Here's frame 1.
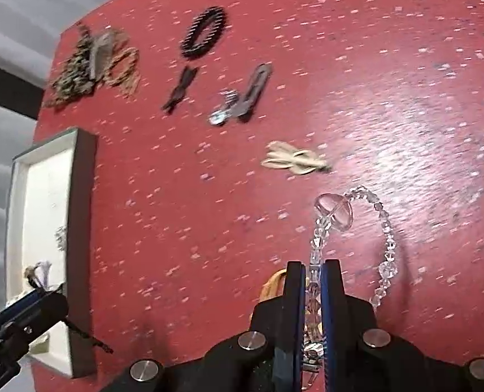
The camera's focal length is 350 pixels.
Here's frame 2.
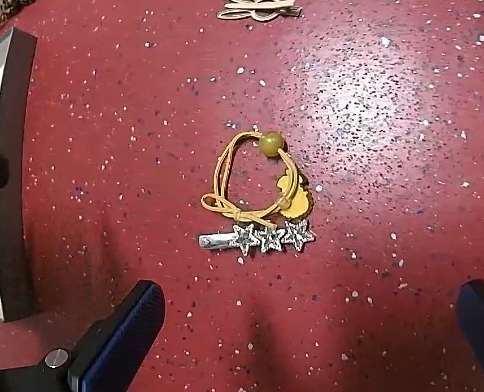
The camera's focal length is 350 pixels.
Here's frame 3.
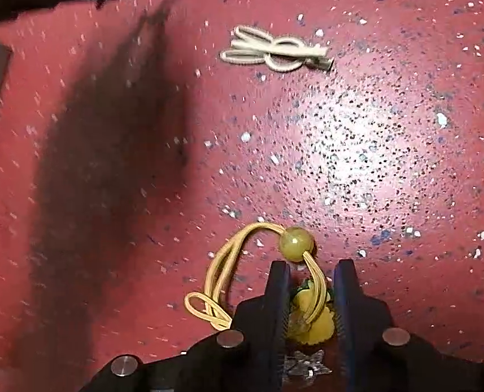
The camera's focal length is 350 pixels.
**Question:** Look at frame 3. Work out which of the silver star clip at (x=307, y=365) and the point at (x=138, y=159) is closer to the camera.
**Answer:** The silver star clip at (x=307, y=365).

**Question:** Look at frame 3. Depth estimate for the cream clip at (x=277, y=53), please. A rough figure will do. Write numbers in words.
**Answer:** Fifteen centimetres.

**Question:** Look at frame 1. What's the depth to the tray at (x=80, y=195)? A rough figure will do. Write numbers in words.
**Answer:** Thirty-eight centimetres.

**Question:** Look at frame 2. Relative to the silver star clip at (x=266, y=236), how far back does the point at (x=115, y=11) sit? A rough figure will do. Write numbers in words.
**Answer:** Seven centimetres.

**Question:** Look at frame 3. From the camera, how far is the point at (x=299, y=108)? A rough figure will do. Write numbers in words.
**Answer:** Fifteen centimetres.

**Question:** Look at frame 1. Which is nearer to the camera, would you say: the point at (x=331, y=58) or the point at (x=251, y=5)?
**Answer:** The point at (x=331, y=58).

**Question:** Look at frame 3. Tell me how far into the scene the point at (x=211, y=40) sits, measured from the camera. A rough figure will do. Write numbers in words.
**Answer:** Seventeen centimetres.

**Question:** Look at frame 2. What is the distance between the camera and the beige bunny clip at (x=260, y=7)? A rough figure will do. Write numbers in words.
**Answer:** Nineteen centimetres.

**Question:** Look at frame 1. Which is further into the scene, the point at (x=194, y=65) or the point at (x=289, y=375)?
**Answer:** The point at (x=194, y=65).

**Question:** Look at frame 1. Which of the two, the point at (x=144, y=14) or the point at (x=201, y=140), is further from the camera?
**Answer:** The point at (x=144, y=14).

